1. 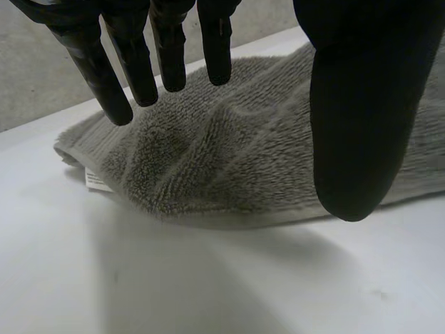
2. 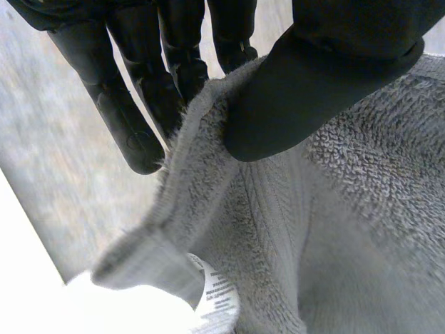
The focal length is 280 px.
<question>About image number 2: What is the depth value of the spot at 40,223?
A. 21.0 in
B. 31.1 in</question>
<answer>A. 21.0 in</answer>
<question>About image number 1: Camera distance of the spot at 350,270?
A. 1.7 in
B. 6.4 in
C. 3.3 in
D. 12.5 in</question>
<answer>B. 6.4 in</answer>
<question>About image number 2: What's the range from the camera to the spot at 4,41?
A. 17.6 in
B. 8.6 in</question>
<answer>A. 17.6 in</answer>
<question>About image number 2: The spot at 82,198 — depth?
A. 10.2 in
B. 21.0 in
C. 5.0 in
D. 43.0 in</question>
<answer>B. 21.0 in</answer>
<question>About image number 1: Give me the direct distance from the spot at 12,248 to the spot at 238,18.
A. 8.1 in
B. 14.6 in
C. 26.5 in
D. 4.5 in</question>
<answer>C. 26.5 in</answer>
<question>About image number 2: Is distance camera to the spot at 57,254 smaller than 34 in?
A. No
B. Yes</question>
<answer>B. Yes</answer>
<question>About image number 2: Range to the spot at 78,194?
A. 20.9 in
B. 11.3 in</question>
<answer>A. 20.9 in</answer>
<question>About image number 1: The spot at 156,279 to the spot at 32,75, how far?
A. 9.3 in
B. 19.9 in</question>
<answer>B. 19.9 in</answer>
